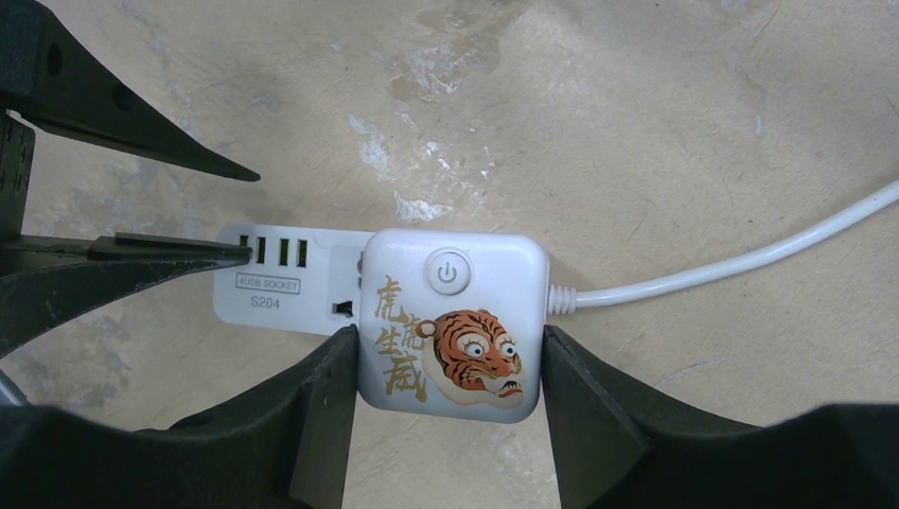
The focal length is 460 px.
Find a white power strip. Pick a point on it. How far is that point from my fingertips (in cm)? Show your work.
Where the fingertips would meet: at (452, 342), depth: about 14.8 cm
White power strip: at (292, 292), depth: about 21.2 cm
Forward = object depth - fingertip depth = 21.2 - 14.8 = 6.4 cm
Right of the fingertips: about -7.5 cm
Down from the fingertips: about -1.2 cm
Straight-line distance = sqrt(forward^2 + right^2 + down^2) = sqrt(6.4^2 + (-7.5)^2 + (-1.2)^2) = 9.9 cm
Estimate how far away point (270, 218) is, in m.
0.25
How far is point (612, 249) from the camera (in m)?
0.21
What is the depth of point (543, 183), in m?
0.22
